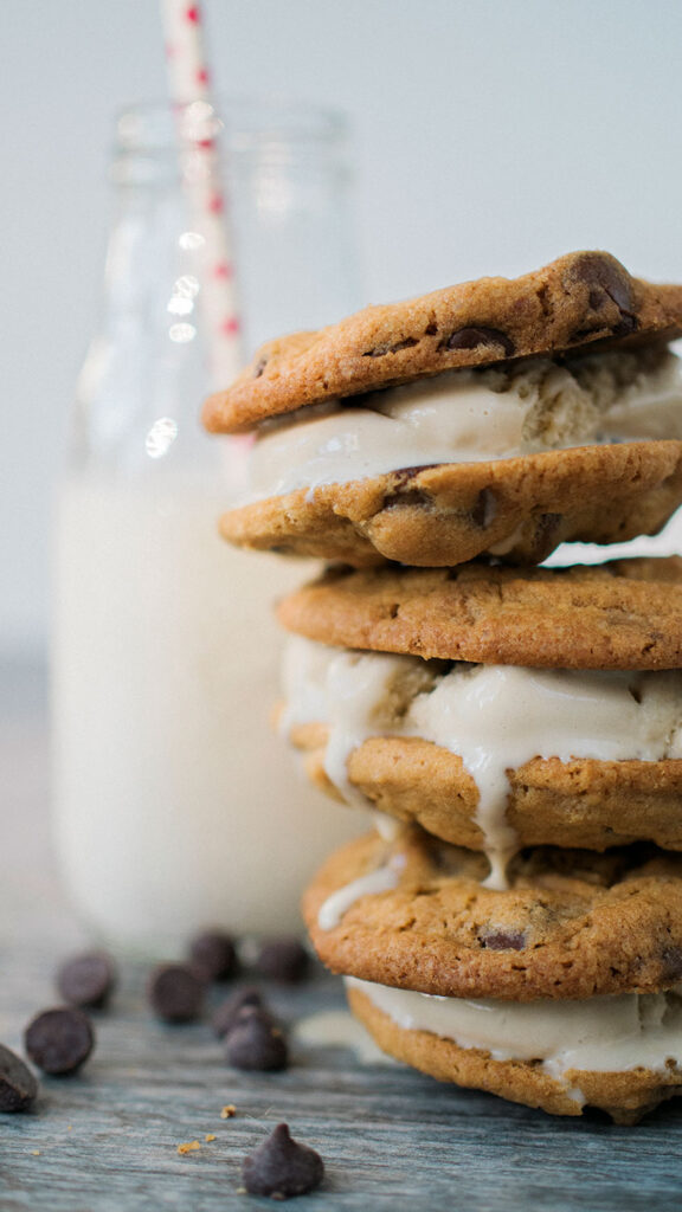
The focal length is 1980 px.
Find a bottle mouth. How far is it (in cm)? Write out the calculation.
Position in the image: (232, 128)
Edges: (115, 128), (348, 124)
Size in pixels = sqrt((348 - 115)^2 + (128 - 124)^2) = 233 px
Physical size ≈ 4.0 cm
Distance from the camera = focal length * physical size / size in pixels = 1980 * 4.0 / 233 = 34.0 cm
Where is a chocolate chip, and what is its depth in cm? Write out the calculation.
Position in the image: (282, 1167)
Edges: (242, 1171), (323, 1162)
Size in pixels = sqrt((323 - 242)^2 + (1171 - 1162)^2) = 81 px
Physical size ≈ 1.1 cm
Distance from the camera = focal length * physical size / size in pixels = 1980 * 1.1 / 81 = 26.9 cm
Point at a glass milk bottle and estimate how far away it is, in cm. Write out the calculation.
Position in the image: (168, 571)
Edges: (156, 947), (224, 110)
Size in pixels = sqrt((224 - 156)^2 + (947 - 110)^2) = 840 px
Physical size ≈ 14.5 cm
Distance from the camera = focal length * physical size / size in pixels = 1980 * 14.5 / 840 = 34.2 cm
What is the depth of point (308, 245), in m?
0.347
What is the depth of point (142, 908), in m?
0.344
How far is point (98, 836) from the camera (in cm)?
34.7
